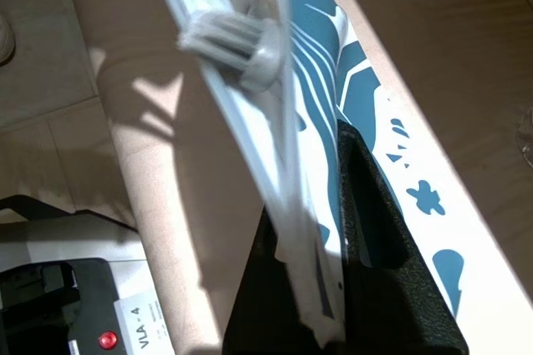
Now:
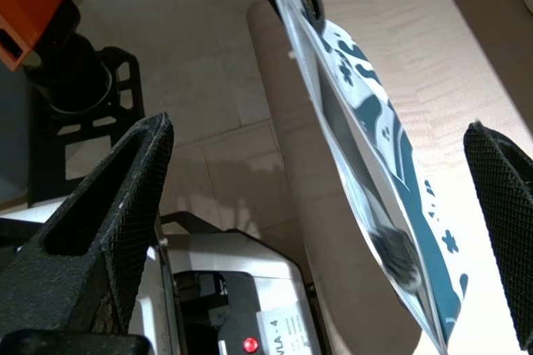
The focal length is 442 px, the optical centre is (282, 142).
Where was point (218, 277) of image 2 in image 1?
[67, 267]
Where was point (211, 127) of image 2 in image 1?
[58, 98]
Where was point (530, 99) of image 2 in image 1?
[389, 24]
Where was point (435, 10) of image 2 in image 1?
out of view
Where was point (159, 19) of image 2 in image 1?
out of view
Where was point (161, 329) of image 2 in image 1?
out of view
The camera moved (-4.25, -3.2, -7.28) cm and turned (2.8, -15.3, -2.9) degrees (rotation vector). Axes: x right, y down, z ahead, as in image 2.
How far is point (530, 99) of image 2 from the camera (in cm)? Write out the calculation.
Same point in image 1: (389, 24)
Lens distortion: small
Without the rotation = (389, 24) rotated by (-2.8, 15.3, 2.9) degrees = (530, 44)
Disparity in y = 44 - 99 = -55 px
Pixels from centre = 44 - 142 = -98 px
Depth = (focal length × move down - pixels from centre × move ahead) / disparity = (442 × (-3.2) - (-98) × (-7.28)) / (-55) = (-1414.4 - 713.44) / (-55) = -2127.84 / (-55) = 38.7 cm
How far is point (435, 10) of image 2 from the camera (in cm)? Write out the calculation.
Same point in image 1: out of view, so can't triangulate
Depth by eye ≈ 44.6 cm
